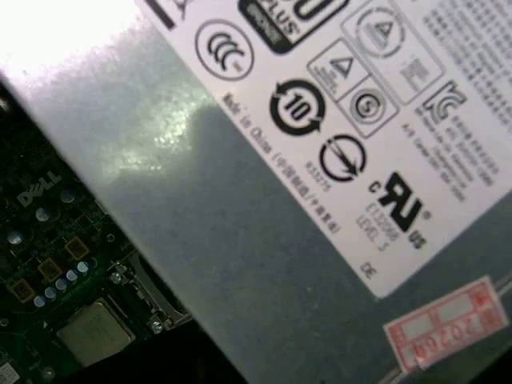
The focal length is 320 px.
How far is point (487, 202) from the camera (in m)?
0.040
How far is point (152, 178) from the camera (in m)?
0.038
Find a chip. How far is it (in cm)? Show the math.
Pixel: (75, 247)
Edge pixels: (70, 241), (83, 256)
Span in the image = sqrt((83 - 70)**2 + (256 - 241)**2) = 20 px
Actual span ~ 1.1 cm
Distance = focal length * actual span / span in the image = 320 * 1.1 / 20 = 17.6 cm
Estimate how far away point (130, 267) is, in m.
0.177
